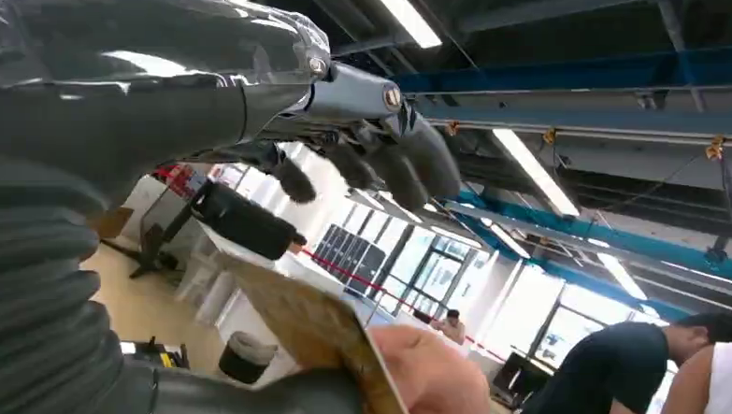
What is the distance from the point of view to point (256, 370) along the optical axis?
0.690 metres

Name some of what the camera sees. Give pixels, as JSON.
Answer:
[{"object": "card", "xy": [317, 336]}]

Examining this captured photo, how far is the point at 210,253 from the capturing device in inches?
48.13

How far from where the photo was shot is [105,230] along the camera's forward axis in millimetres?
1284

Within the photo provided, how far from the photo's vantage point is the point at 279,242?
3.476 ft

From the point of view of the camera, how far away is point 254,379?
0.694 meters
